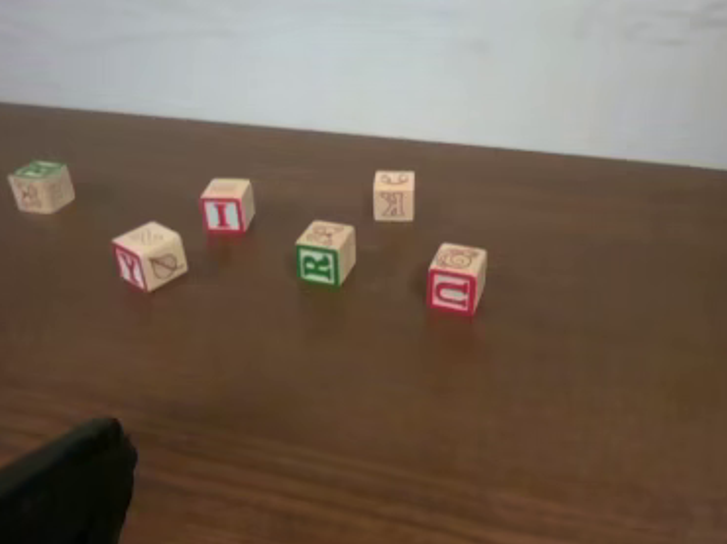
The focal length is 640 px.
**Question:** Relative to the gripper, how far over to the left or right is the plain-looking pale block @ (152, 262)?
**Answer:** Close to 17.8 cm to the left.

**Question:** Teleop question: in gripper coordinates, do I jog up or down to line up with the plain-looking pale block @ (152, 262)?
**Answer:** You'd move down.

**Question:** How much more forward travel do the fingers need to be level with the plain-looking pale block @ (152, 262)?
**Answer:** 27.9 cm forward.

